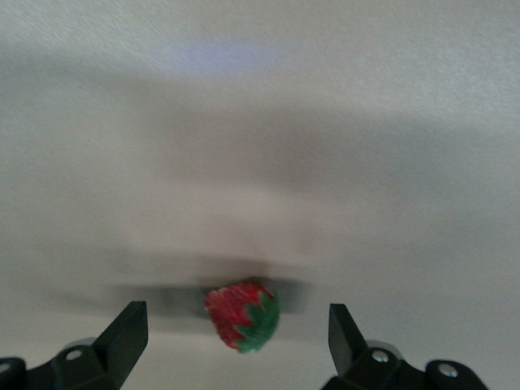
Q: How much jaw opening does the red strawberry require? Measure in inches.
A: about 1.2 inches
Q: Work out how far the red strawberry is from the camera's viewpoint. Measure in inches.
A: about 5.5 inches
